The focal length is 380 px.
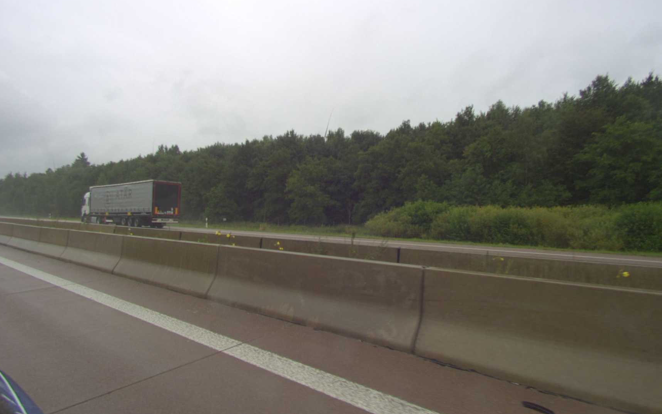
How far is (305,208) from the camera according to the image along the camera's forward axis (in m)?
57.4

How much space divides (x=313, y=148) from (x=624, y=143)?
1876 inches

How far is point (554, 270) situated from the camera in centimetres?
518

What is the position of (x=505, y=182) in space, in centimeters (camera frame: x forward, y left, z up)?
(4160, -1845, 257)

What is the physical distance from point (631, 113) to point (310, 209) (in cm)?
3938

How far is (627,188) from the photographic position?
110 feet

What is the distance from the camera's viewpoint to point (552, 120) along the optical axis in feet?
161

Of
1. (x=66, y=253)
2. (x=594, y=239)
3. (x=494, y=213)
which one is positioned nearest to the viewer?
(x=66, y=253)

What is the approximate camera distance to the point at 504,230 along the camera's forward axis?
2464 cm

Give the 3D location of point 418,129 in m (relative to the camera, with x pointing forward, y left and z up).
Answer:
(64.02, -14.41, 12.46)

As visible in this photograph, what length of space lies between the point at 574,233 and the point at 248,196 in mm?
64282

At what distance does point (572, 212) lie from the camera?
27.2 meters

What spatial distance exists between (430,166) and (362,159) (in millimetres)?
13676

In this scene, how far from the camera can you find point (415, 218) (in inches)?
1151

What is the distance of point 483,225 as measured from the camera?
26.1 metres

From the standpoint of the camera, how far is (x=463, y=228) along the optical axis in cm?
2617

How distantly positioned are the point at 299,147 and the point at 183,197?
133ft

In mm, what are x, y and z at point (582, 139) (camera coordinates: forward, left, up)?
(38600, -24572, 6472)

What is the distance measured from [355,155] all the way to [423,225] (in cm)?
3553

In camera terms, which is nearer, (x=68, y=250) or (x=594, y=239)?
(x=68, y=250)

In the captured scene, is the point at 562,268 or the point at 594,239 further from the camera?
the point at 594,239

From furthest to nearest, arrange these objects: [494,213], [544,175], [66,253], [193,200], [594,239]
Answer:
[544,175] → [193,200] → [494,213] → [594,239] → [66,253]
